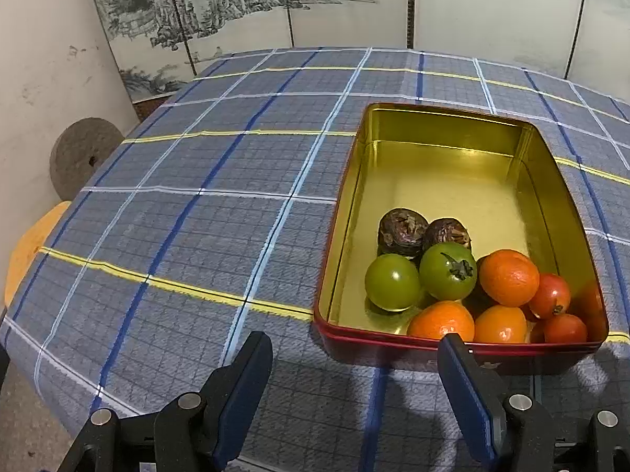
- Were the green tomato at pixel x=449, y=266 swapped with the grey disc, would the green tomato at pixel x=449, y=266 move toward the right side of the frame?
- no
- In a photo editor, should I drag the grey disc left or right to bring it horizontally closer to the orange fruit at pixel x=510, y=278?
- right
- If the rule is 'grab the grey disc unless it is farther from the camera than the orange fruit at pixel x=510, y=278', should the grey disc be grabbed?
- no
